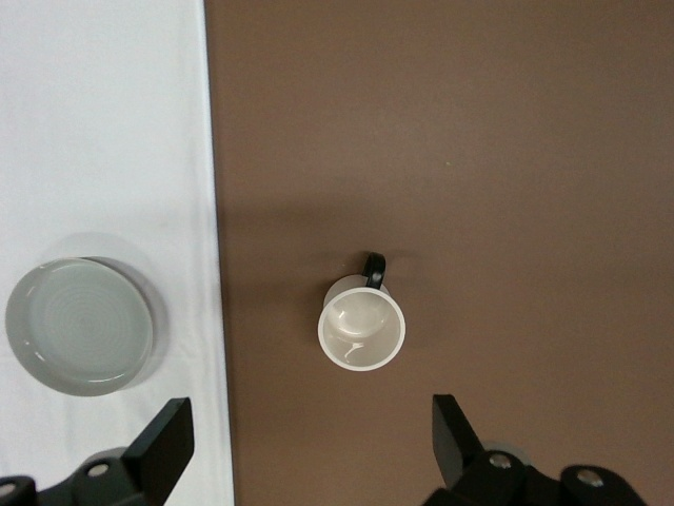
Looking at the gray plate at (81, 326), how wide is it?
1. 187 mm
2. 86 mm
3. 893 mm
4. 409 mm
1. 187 mm
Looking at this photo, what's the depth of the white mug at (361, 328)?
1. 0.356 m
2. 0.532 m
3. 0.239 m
2. 0.532 m
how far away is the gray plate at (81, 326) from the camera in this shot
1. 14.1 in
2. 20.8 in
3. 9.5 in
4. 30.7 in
2. 20.8 in
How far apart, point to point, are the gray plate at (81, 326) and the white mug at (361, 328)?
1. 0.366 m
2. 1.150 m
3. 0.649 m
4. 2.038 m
1. 0.366 m
